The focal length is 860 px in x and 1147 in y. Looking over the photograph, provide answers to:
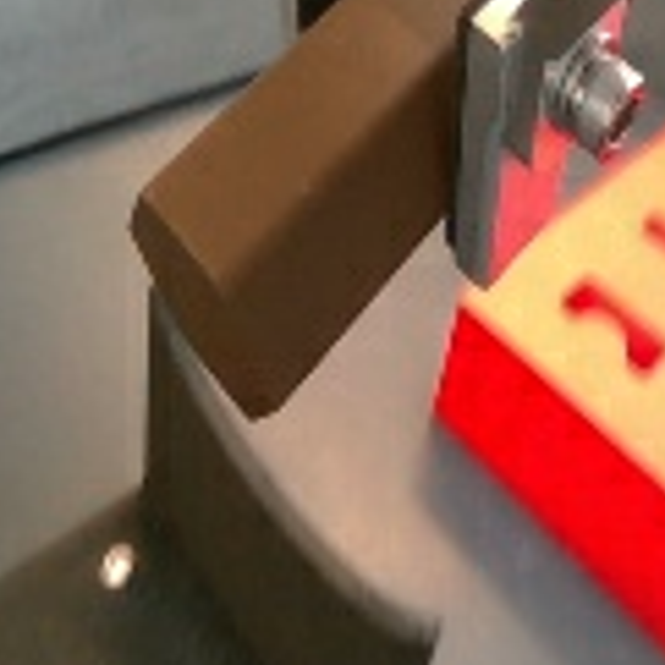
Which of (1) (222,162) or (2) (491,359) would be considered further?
(2) (491,359)

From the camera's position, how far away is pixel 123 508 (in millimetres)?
302

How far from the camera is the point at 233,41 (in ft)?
1.60

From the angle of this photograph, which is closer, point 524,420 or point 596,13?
point 596,13

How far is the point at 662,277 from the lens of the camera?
363 millimetres

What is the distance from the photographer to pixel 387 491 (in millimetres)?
335

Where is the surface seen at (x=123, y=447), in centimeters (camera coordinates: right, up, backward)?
(-7.8, -3.2, -32.7)

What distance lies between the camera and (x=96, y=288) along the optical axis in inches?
14.74

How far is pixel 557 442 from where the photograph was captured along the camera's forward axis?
0.32m

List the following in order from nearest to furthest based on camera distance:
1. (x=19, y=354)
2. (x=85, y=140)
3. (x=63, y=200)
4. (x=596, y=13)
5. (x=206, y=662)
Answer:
(x=596, y=13), (x=206, y=662), (x=19, y=354), (x=63, y=200), (x=85, y=140)

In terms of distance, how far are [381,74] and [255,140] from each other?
0.067ft

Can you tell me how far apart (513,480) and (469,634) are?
0.06m

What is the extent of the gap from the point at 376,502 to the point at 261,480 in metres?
0.09

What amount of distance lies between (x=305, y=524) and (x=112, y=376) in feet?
0.43

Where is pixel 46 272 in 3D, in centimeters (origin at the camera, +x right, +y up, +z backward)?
(-12.3, 2.0, -37.5)

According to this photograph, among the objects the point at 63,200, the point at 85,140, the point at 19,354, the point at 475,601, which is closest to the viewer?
the point at 475,601

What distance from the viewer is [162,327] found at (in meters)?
0.27

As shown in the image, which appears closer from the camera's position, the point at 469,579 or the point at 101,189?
the point at 469,579

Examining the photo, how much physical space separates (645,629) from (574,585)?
2.8 cm

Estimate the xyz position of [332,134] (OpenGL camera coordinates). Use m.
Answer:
(0.000, 0.021, -0.123)

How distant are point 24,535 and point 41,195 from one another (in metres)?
0.15

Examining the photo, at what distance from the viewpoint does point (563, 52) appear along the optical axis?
0.12 meters

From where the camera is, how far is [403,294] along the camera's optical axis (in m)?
0.41
